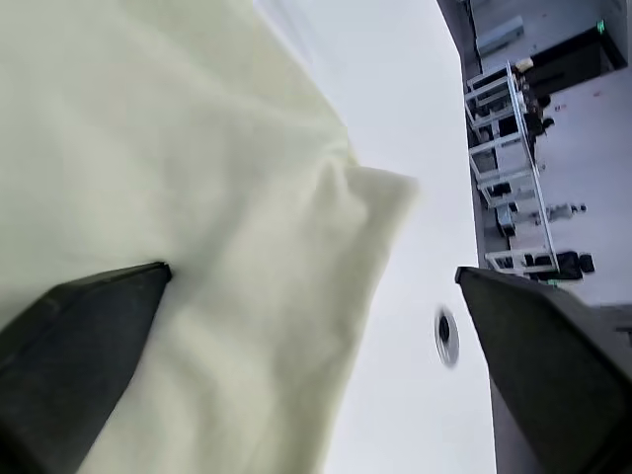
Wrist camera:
- distance camera the spot at pixel [70, 288]
Measure in inches. Answer in a sentence.
- The camera is separated from the spot at pixel [70, 288] by 2.4 in.
- distance camera the spot at pixel [114, 239]
Measure in inches. Answer in a sentence.
- The camera is separated from the spot at pixel [114, 239] by 3.4 in.
- distance camera the spot at pixel [175, 295]
Measure in inches. Answer in a sentence.
- The camera is separated from the spot at pixel [175, 295] by 3.7 in.
- distance camera the spot at pixel [271, 270]
Measure in inches. Answer in a sentence.
- The camera is separated from the spot at pixel [271, 270] by 4.4 in.
